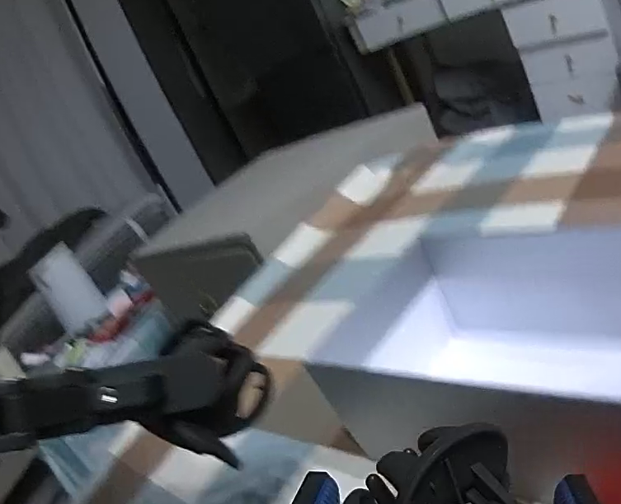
Which is the far one, the surface at column 372, row 82 or the surface at column 564, row 53?
Answer:
the surface at column 372, row 82
Which is the far one, the surface at column 145, row 333 or the surface at column 341, row 7?
Answer:
the surface at column 341, row 7
Which is the far one, the surface at column 573, row 443 or the surface at column 218, row 219?
Answer:
the surface at column 218, row 219
